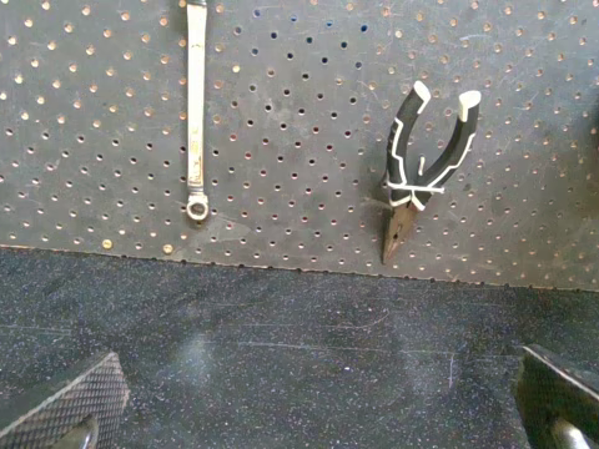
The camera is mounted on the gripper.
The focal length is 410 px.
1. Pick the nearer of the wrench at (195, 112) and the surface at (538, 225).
The wrench at (195, 112).
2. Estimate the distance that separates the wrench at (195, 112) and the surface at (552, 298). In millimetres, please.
365 millimetres.
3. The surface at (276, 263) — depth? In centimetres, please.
37.2 centimetres.
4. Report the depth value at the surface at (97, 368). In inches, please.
3.6 inches.
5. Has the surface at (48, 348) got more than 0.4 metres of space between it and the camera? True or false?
False.
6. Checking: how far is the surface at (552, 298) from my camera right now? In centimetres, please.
38.0 centimetres.
